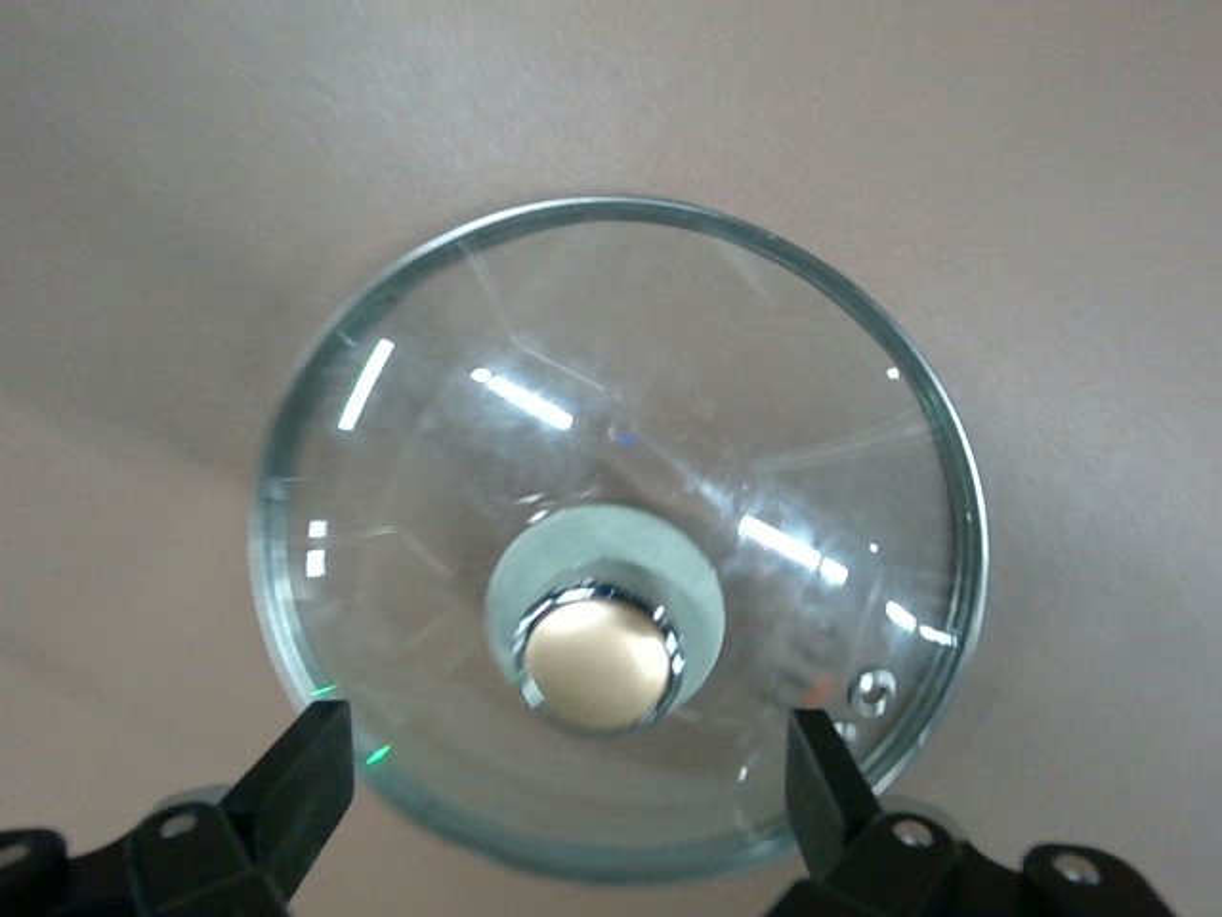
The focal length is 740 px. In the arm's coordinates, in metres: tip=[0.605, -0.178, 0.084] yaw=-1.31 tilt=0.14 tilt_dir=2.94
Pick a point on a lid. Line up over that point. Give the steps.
Lid: pixel (621, 524)
Spot straight below the gripper: (581, 693)
Error right in the image ≈ 0.010 m
Error up in the image ≈ 0.039 m
Image right, in the arm's axes = (cos(yaw), sin(yaw)) = (cos(-1.31), sin(-1.31)) = (0.258, -0.966)
Image up, in the arm's axes = (-sin(yaw), cos(yaw)) = (0.966, 0.258)
Move = error right · image right + error up · image up = 0.010 · (0.258, -0.966) + 0.039 · (0.966, 0.258) = (0.040, 0.000) m
Target = tip + move = (0.605, -0.178) + (0.040, 0.000) = (0.645, -0.178) m
Distance to move = √(0.040² + 0.000²) = 0.040 m
Lined up already (within 0.02 m)? 0.040 ≥ 0.02, so no
